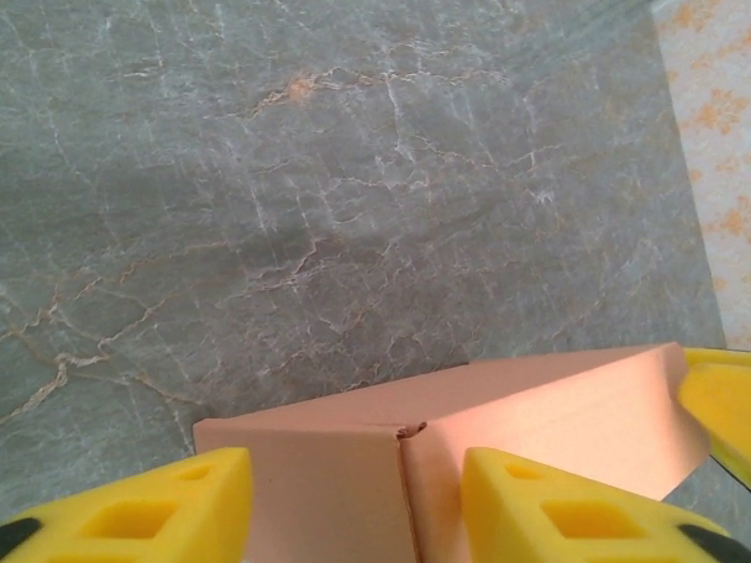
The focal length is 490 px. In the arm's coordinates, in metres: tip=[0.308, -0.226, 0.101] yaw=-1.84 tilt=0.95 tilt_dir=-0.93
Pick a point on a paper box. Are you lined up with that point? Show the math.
Paper box: at (357, 468)
Spot straight below the gripper: (355, 471)
Offset right in the image ≈ 0.002 m
Offset up in the image ≈ 0.000 m
Image right, in the arm's axes = (cos(yaw), sin(yaw)) = (cos(-1.84), sin(-1.84)) = (-0.266, -0.964)
Image up, in the arm's axes = (-sin(yaw), cos(yaw)) = (0.964, -0.266)
Move = offset right * image right + offset up * image up = 0.002 * (-0.266, -0.964) + 0.000 * (0.964, -0.266) = (-0.001, -0.002) m
Target = tip + move = (0.308, -0.226) + (-0.001, -0.002) = (0.307, -0.228) m
Length of the move = sqrt((-0.001)^2 + (-0.002)^2) = 0.002 m
Lined up (within 0.02 m)? 0.002 < 0.02, so yes
